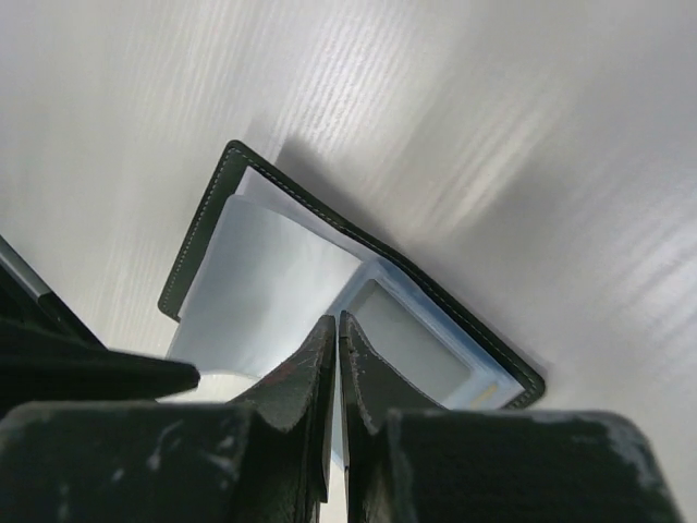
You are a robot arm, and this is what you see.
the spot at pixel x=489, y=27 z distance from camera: 138 mm
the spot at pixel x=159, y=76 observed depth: 211 mm
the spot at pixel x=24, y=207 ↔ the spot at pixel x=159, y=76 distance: 179 mm
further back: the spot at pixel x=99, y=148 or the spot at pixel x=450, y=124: the spot at pixel x=99, y=148
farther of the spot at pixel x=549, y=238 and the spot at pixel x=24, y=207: the spot at pixel x=24, y=207
